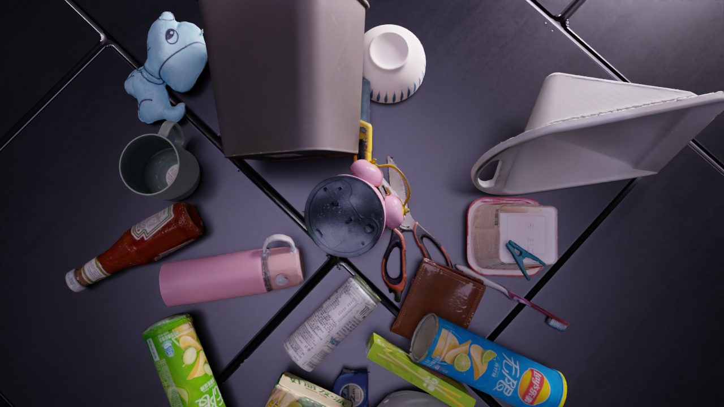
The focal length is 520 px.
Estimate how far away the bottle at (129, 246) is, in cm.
76.1
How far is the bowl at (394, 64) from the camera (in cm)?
77.8
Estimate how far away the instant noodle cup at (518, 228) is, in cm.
72.4
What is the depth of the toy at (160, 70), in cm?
78.9
